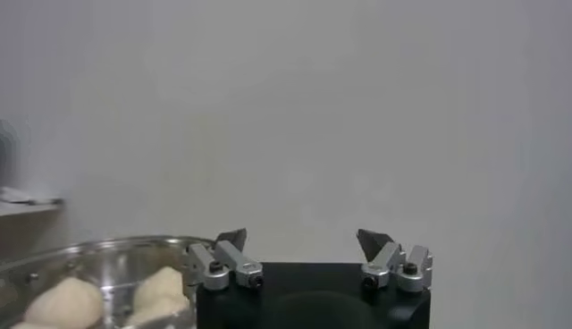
Compute the depth of the point at (165, 199) in camera coordinates.
1: 0.495 m 2: 0.343 m 3: 0.238 m 4: 0.714 m
=> 4
am i right that the point at (82, 124) is further from camera than the point at (281, 22)
1: No 2: Yes
=> 2
Find the distance between the point at (357, 158) and the camera.
1: 0.326 m 2: 0.518 m
=> 2
Can you tell how far the point at (256, 241) is from the camera?
1: 2.362 m 2: 0.609 m 3: 1.200 m 4: 4.651 m
=> 2
